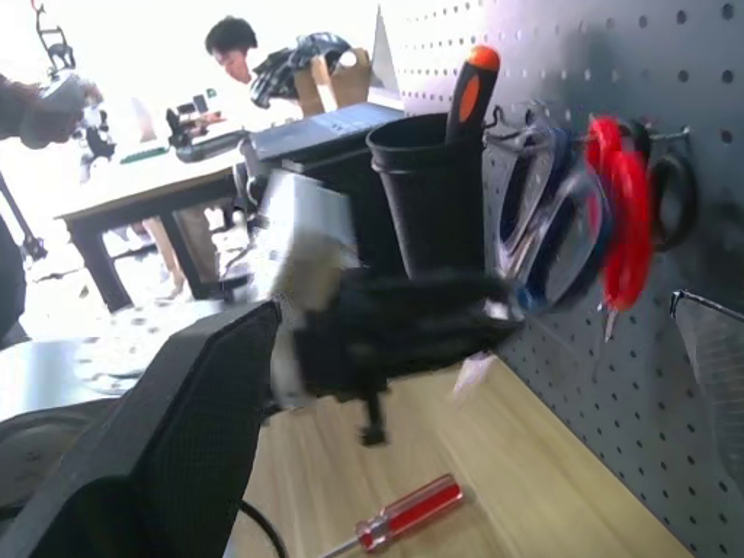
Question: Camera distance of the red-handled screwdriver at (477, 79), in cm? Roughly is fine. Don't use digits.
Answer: Thirty-six centimetres

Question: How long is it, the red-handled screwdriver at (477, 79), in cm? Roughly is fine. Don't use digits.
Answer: Six centimetres

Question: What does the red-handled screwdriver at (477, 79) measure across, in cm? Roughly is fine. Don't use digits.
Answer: Two centimetres

